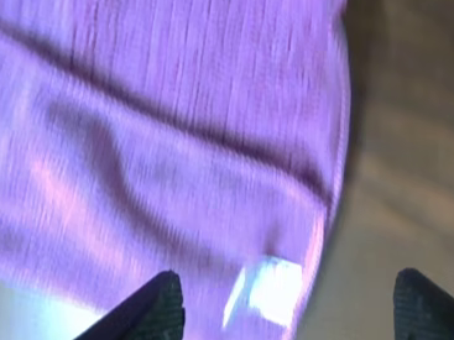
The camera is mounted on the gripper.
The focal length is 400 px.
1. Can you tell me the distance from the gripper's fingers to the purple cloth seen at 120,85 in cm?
It measures 11.6cm.
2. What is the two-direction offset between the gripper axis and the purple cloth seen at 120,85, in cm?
It's 6.8cm to the left and 2.7cm up in the gripper's frame.
